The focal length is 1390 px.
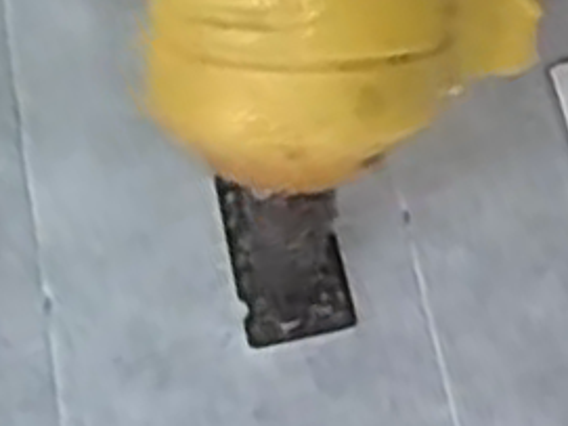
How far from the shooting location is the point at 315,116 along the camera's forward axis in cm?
17.0

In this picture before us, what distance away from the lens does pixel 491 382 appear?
0.195 m

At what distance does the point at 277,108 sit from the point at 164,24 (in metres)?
0.018

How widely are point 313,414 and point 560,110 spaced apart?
0.195 ft

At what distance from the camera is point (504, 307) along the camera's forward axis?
0.199 m

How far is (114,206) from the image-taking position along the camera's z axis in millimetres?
213

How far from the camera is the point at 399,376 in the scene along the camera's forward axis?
198mm

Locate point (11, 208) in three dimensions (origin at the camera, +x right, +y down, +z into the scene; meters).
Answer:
(-0.042, -0.001, 0.216)

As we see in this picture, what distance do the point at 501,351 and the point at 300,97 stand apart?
5.3cm

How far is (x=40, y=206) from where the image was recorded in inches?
8.44

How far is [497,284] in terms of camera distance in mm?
201

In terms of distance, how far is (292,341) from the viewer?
7.93 inches

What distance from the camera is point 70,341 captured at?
20.6 centimetres

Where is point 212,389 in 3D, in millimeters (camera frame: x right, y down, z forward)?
(-10, 25, 200)

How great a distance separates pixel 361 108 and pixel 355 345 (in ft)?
0.143

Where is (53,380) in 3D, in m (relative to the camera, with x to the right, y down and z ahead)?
(-0.033, 0.024, 0.204)
